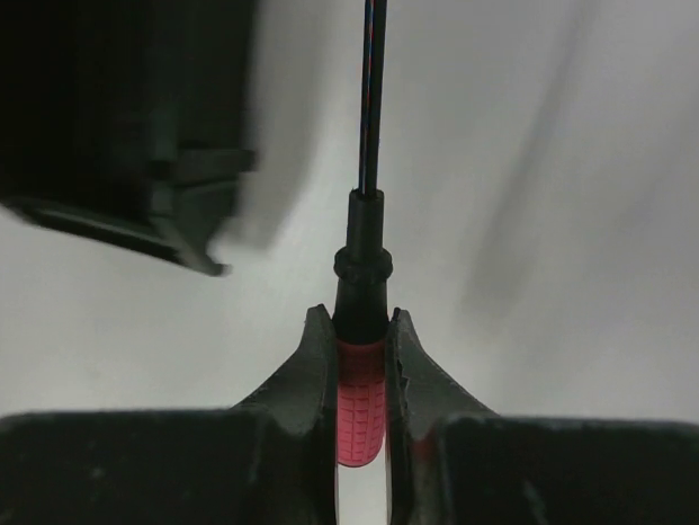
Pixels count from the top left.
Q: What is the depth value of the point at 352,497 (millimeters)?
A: 76mm
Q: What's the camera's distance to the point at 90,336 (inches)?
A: 12.2in
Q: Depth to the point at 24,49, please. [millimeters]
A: 246mm
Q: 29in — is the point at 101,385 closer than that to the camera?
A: Yes
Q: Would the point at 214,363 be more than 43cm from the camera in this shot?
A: No
